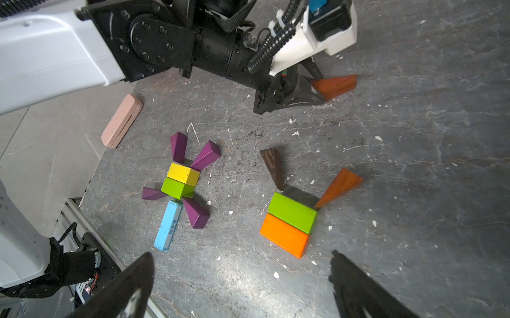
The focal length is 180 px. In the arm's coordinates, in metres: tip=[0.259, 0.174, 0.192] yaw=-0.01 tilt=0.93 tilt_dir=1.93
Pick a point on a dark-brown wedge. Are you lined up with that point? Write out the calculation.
Dark-brown wedge: pixel (272, 168)
Spot straight below the gripper: (300, 247)
Offset right in the picture ~ -0.029 m
Offset up in the picture ~ 0.100 m
Picture right, in the arm's axes = (cos(yaw), sin(yaw)) = (cos(-0.01), sin(-0.01)) = (1.000, -0.010)
Picture up, in the arm's axes = (-sin(yaw), cos(yaw)) = (0.010, 1.000)
Move = offset right * picture right + offset up * picture up = -0.029 * (1.000, -0.010) + 0.100 * (0.010, 1.000) = (-0.028, 0.100) m
Target = tip + move = (0.259, 0.174) + (-0.028, 0.100) = (0.231, 0.274) m
Distance to move = sqrt((-0.028)**2 + 0.100**2) = 0.104 m
Lined up (within 0.02 m)? 0.104 >= 0.02, so no
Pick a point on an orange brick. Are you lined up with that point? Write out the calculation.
Orange brick: pixel (284, 234)
Spot straight below the gripper: (300, 247)
Offset right in the picture ~ -0.020 m
Offset up in the picture ~ 0.014 m
Picture right, in the arm's axes = (cos(yaw), sin(yaw)) = (cos(-0.01), sin(-0.01)) = (1.000, -0.010)
Picture up, in the arm's axes = (-sin(yaw), cos(yaw)) = (0.010, 1.000)
Move = offset right * picture right + offset up * picture up = -0.020 * (1.000, -0.010) + 0.014 * (0.010, 1.000) = (-0.020, 0.014) m
Target = tip + move = (0.259, 0.174) + (-0.020, 0.014) = (0.239, 0.188) m
Distance to move = sqrt((-0.020)**2 + 0.014**2) = 0.024 m
Lined up (within 0.02 m)? 0.024 >= 0.02, so no
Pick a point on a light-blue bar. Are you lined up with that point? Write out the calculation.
Light-blue bar: pixel (168, 225)
Spot straight below the gripper: (300, 247)
Offset right in the picture ~ -0.251 m
Offset up in the picture ~ 0.029 m
Picture right, in the arm's axes = (cos(yaw), sin(yaw)) = (cos(-0.01), sin(-0.01)) = (1.000, -0.010)
Picture up, in the arm's axes = (-sin(yaw), cos(yaw)) = (0.010, 1.000)
Move = offset right * picture right + offset up * picture up = -0.251 * (1.000, -0.010) + 0.029 * (0.010, 1.000) = (-0.251, 0.032) m
Target = tip + move = (0.259, 0.174) + (-0.251, 0.032) = (0.008, 0.206) m
Distance to move = sqrt((-0.251)**2 + 0.032**2) = 0.253 m
Lined up (within 0.02 m)? 0.253 >= 0.02, so no
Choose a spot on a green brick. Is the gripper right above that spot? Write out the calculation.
Green brick: pixel (177, 188)
Spot straight below the gripper: (300, 247)
Offset right in the picture ~ -0.221 m
Offset up in the picture ~ 0.091 m
Picture right, in the arm's axes = (cos(yaw), sin(yaw)) = (cos(-0.01), sin(-0.01)) = (1.000, -0.010)
Picture up, in the arm's axes = (-sin(yaw), cos(yaw)) = (0.010, 1.000)
Move = offset right * picture right + offset up * picture up = -0.221 * (1.000, -0.010) + 0.091 * (0.010, 1.000) = (-0.220, 0.093) m
Target = tip + move = (0.259, 0.174) + (-0.220, 0.093) = (0.039, 0.267) m
Distance to move = sqrt((-0.220)**2 + 0.093**2) = 0.239 m
Lined up (within 0.02 m)? 0.239 >= 0.02, so no
